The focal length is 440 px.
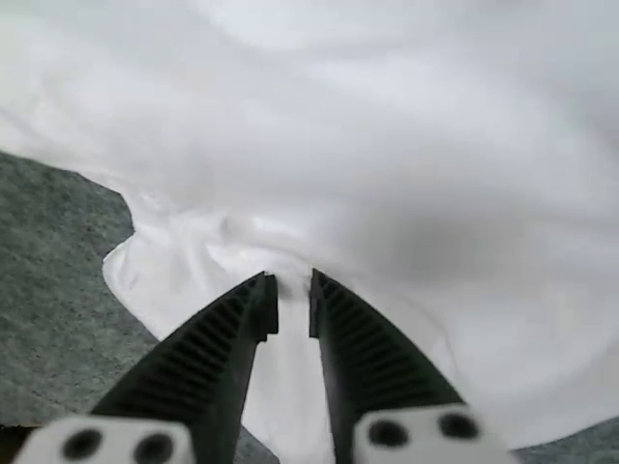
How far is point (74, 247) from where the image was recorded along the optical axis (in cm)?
15.4

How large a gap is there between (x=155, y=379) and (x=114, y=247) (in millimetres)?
76

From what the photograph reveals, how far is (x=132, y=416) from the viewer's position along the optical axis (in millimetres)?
78

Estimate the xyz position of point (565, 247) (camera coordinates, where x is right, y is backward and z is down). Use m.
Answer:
(0.076, -0.128, 0.006)

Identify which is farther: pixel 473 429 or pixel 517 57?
pixel 517 57

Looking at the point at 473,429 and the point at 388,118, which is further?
the point at 388,118

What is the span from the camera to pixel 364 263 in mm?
138

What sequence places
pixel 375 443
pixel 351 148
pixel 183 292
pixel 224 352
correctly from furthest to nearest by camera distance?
pixel 183 292, pixel 351 148, pixel 224 352, pixel 375 443

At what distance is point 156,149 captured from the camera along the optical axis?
12.5 cm

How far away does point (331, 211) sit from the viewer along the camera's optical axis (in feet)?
0.425

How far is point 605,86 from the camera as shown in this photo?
0.333 feet

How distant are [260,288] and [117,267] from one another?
2.33 inches

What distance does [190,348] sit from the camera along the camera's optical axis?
0.097 meters

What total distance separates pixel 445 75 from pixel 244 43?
0.162 feet

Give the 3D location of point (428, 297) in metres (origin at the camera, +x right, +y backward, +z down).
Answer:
(0.041, -0.145, 0.024)

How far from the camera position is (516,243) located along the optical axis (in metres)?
0.129

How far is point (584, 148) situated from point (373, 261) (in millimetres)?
63

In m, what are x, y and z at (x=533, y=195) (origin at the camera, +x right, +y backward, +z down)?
(0.061, -0.118, -0.008)

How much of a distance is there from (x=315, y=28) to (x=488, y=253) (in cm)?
8.2

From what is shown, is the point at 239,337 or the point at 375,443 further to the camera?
the point at 239,337

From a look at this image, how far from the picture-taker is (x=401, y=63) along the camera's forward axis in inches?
4.20

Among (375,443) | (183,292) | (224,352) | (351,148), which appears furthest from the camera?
(183,292)

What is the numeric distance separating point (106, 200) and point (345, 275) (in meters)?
0.079
